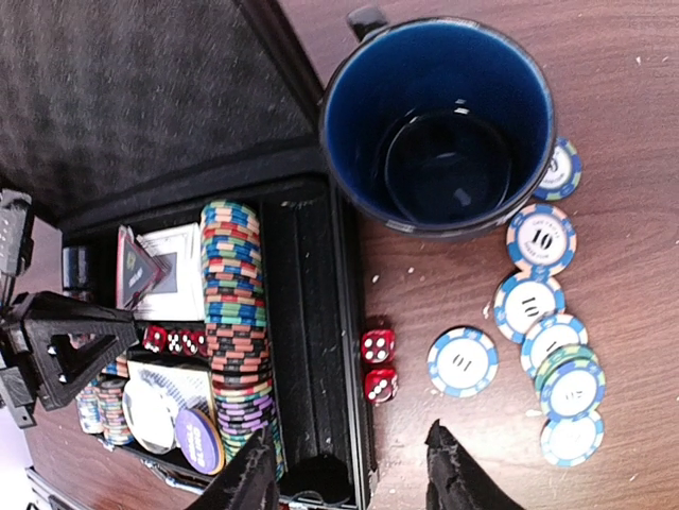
Prompt: To place a caption next to the dark blue cup inside the gap between the dark blue cup and the gripper, should it sit to the right or left of the dark blue cup?
Response: left

Prompt: Without any mirroring error, which side of the gripper does the dark blue cup show up on in the camera image, right or left?
Response: right

